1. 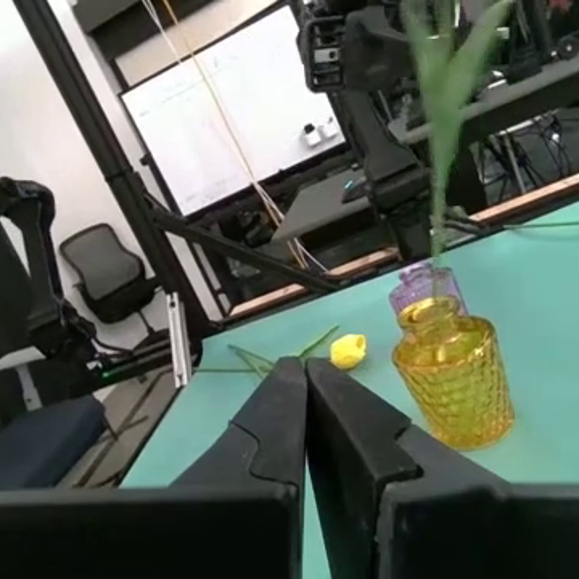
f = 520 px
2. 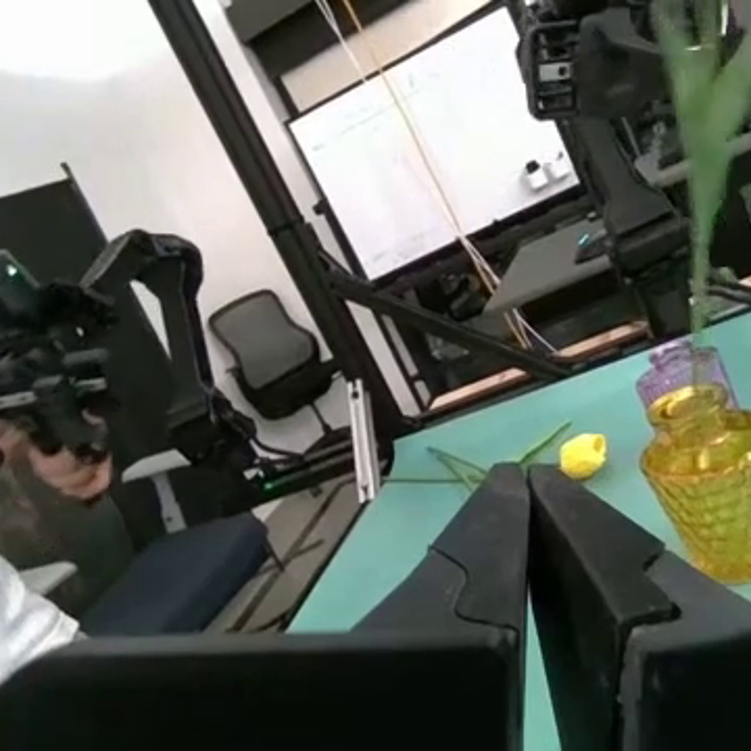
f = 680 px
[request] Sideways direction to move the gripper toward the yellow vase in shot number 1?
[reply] right
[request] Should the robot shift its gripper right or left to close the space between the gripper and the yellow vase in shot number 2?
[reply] right
